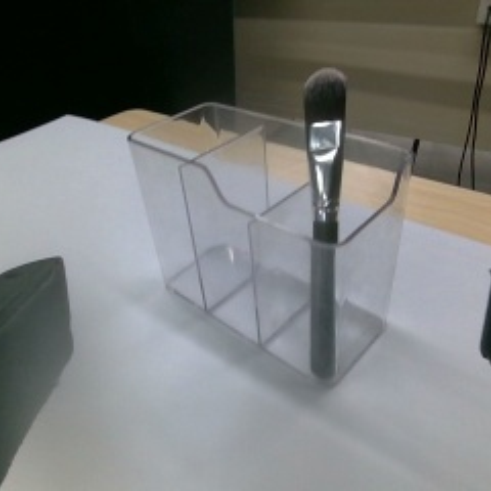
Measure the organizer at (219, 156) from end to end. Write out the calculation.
Physical size ≈ 13.2 cm
Endpoints: (147, 214), (394, 271)
Apparent size = √((394 - 147)² + (271 - 214)²) = 253 px
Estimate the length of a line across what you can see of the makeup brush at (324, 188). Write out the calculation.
Physical size ≈ 14.1 cm
Endpoints: (324, 68), (324, 377)
Apparent size = 377 - 68 = 309 px
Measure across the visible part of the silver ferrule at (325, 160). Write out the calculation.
Physical size ≈ 4.5 cm
Endpoints: (325, 121), (325, 221)
Apparent size = 221 - 121 = 100 px
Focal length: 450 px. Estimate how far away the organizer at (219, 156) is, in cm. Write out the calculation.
Distance = focal length × physical size / apparent size = 450 × 13.2 / 253 = 23.5 cm
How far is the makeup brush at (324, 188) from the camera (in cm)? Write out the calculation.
Distance = focal length × physical size / apparent size = 450 × 14.1 / 309 = 20.5 cm
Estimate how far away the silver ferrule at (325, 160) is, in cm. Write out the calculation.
Distance = focal length × physical size / apparent size = 450 × 4.5 / 100 = 20.2 cm
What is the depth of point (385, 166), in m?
0.19
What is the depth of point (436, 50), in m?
1.22
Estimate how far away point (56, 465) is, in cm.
19.3
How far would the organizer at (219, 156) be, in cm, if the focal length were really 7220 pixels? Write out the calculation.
Distance = focal length × physical size / apparent size = 7220 × 13.2 / 253 = 376.7 cm
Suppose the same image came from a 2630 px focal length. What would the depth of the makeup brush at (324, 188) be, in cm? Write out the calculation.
Distance = focal length × physical size / apparent size = 2630 × 14.1 / 309 = 120.0 cm
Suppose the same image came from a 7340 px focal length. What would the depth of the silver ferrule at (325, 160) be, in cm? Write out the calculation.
Distance = focal length × physical size / apparent size = 7340 × 4.5 / 100 = 330.3 cm
